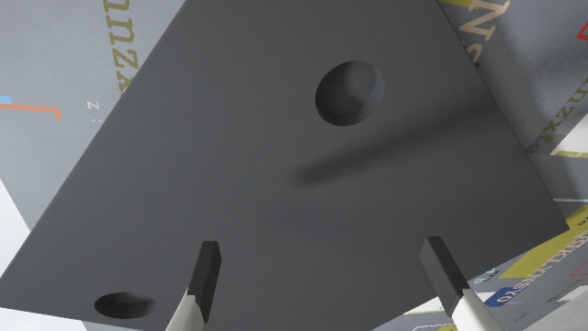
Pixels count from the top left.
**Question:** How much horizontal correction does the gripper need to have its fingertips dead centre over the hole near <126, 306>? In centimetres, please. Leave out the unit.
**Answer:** 11.1

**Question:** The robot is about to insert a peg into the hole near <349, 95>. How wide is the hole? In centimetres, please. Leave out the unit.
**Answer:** 2.2

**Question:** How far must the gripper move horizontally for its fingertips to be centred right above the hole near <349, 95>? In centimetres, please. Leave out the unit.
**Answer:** 4.2

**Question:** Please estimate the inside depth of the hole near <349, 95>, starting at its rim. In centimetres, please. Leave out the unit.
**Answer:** 0.7

